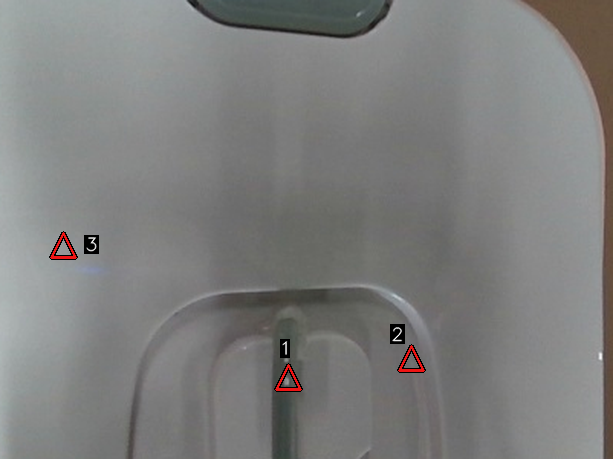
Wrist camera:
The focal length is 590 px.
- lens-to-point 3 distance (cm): 18
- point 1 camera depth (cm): 18
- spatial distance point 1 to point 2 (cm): 5
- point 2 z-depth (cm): 21
